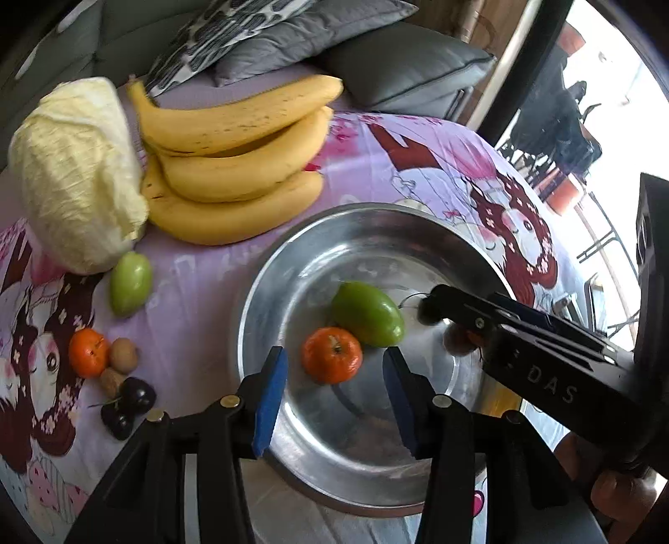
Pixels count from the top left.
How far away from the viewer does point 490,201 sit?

287 millimeters

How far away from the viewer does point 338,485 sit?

124 millimeters

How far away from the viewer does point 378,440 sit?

157 millimeters

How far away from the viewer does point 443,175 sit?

296 millimeters

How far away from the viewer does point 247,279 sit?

160 millimeters

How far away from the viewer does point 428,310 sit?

207 millimeters

